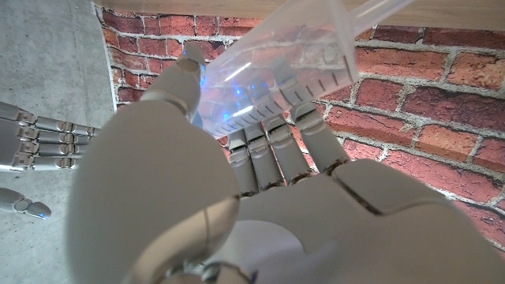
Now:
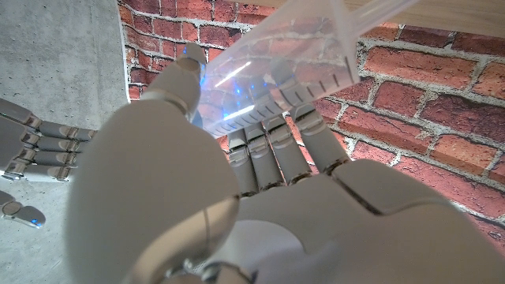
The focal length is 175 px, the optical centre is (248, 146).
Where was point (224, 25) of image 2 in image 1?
[207, 39]
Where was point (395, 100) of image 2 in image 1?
[376, 96]
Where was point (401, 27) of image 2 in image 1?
[374, 27]
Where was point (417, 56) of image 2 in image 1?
[391, 53]
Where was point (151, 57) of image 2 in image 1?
[139, 76]
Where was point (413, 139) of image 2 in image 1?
[397, 132]
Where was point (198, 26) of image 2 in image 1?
[182, 42]
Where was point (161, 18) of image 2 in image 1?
[146, 37]
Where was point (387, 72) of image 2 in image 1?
[366, 70]
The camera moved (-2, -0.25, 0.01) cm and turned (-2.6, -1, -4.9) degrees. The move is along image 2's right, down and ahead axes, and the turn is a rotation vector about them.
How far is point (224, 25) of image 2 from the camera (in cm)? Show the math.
Same point in image 1: (207, 39)
Lens distortion: small, but non-square pixels can throw off triangulation
Estimated depth ≈ 62.6 cm
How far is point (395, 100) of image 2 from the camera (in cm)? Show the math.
Same point in image 1: (376, 96)
Lens distortion: small
Without the rotation = (376, 96) rotated by (2.6, 1, 4.9) degrees = (387, 98)
Disparity in x = 387 - 395 = -8 px, too small to triangulate
Estimated depth ≈ 40.3 cm
